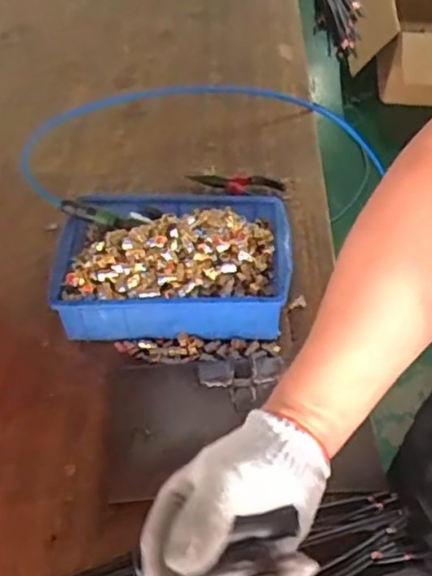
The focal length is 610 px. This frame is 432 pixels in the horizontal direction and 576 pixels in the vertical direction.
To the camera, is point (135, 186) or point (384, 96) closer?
point (135, 186)

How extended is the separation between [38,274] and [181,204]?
0.780 feet

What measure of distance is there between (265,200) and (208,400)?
0.31m

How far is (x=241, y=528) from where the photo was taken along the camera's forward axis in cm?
36.8

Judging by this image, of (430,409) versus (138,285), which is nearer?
(430,409)

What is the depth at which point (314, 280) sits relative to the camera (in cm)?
86.2

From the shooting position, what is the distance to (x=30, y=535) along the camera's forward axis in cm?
63.5

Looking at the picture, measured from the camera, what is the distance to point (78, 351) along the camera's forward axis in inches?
30.56

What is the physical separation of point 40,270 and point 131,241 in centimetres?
20.6

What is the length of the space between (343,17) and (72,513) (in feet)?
5.25

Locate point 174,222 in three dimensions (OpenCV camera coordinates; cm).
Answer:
(-5.5, -8.4, 79.4)

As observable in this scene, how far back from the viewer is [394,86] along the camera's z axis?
2.53 meters

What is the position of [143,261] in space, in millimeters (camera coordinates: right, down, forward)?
(-90, -32, 754)

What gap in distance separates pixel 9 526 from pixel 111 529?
0.355 ft

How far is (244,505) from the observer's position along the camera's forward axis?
36.8cm

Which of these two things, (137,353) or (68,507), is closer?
(68,507)

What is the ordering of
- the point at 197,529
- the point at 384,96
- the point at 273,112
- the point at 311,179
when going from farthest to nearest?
the point at 384,96
the point at 273,112
the point at 311,179
the point at 197,529

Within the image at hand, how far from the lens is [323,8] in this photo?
2.05 meters

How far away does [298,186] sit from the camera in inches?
39.43

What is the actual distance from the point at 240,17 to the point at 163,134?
21.55 inches

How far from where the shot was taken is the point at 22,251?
0.91 metres

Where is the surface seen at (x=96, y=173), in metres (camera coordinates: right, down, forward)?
(-0.202, -0.192, 1.034)

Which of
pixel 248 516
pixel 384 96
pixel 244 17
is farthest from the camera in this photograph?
pixel 384 96
